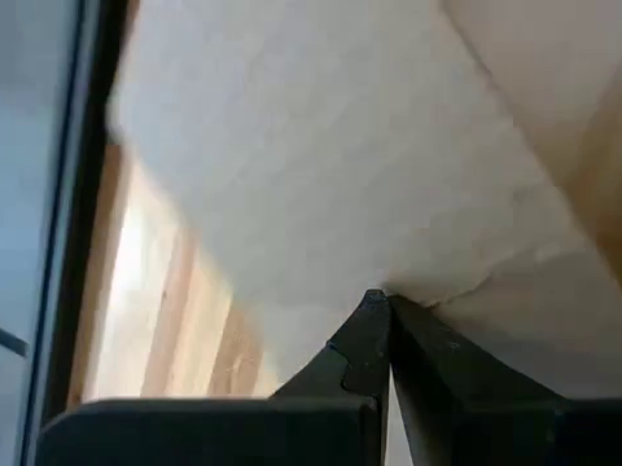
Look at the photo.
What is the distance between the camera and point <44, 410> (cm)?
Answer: 31.0
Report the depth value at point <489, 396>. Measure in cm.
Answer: 5.6
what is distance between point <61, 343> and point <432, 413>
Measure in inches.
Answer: 11.6
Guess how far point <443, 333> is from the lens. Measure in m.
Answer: 0.078
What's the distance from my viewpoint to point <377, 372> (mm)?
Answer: 65
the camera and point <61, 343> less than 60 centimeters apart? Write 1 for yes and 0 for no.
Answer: 1
